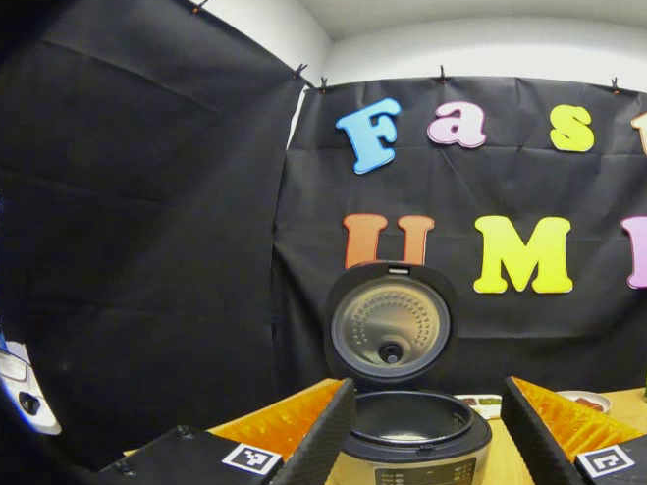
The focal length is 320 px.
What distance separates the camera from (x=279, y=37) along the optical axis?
1.572m

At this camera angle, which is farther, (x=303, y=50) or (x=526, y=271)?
(x=303, y=50)

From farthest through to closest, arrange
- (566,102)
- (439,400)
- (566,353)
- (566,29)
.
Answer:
1. (566,29)
2. (566,102)
3. (566,353)
4. (439,400)

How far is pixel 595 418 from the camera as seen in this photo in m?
0.066

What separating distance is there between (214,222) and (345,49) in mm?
1833

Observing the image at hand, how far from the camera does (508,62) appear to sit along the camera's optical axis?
3.987 ft

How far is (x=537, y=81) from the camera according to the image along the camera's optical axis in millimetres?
923

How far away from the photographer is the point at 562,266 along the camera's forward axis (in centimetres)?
80.3

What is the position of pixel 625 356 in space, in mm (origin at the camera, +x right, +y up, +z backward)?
(953, -457, -604)

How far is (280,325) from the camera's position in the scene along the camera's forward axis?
1134 millimetres

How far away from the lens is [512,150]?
938mm

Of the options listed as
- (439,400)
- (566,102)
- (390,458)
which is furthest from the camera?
(566,102)

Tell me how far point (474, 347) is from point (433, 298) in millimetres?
583

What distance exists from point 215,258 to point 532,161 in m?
1.160

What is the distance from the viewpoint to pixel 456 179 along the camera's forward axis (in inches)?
40.18

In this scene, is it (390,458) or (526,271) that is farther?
(526,271)

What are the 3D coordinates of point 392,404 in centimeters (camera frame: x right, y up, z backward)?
(8.7, -29.1, -42.8)

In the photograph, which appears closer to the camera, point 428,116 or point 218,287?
point 218,287

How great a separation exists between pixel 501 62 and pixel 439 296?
1.624 metres

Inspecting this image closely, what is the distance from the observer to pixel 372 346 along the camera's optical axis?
491 mm

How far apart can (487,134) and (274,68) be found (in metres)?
0.920

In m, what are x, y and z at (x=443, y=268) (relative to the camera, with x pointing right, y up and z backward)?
(0.396, -0.100, -0.983)

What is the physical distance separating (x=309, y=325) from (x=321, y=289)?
0.528 ft
